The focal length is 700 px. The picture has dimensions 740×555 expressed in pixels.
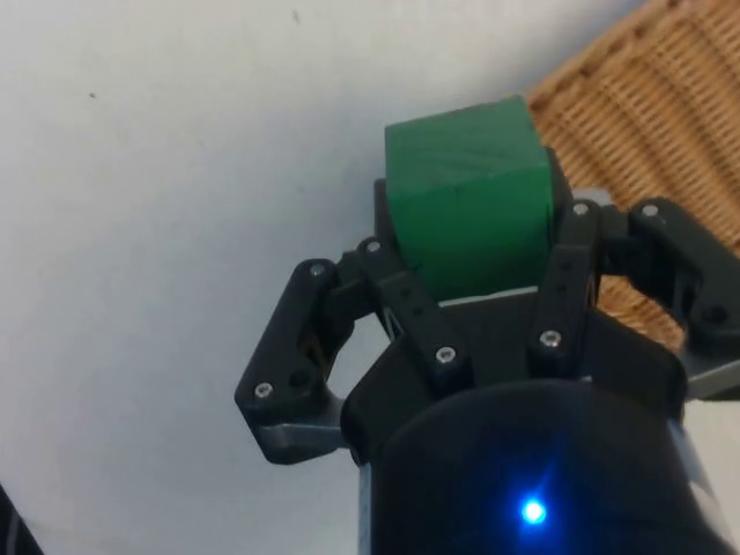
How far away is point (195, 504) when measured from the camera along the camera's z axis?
1.752ft

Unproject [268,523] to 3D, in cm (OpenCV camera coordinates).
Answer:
(-8.0, 17.9, 54.3)

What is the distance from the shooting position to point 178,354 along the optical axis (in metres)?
0.457

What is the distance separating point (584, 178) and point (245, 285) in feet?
0.670

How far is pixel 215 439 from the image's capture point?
497 mm

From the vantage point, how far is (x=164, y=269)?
0.423 metres

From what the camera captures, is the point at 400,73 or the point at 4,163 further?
the point at 4,163

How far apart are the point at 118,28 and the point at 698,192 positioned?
30.5cm

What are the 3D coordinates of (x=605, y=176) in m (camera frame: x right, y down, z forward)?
(0.120, -0.059, 0.366)

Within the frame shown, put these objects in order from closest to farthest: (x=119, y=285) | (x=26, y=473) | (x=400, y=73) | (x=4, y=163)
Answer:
(x=400, y=73), (x=4, y=163), (x=119, y=285), (x=26, y=473)

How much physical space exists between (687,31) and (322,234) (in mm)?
211

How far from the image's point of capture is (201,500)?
0.531m

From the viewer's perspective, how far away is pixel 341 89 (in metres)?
0.361

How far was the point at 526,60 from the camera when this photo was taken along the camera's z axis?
0.351 m

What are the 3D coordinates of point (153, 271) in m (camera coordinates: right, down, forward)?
(-0.132, -0.011, 0.423)

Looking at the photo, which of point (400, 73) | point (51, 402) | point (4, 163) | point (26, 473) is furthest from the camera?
point (26, 473)

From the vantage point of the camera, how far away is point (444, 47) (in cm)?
34.8

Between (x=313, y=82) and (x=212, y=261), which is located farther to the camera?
(x=212, y=261)

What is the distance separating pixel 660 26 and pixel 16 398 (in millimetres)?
445

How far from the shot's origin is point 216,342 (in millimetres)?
452

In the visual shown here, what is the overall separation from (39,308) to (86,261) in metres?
0.050

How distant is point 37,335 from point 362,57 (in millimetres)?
273

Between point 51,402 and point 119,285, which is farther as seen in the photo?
point 51,402
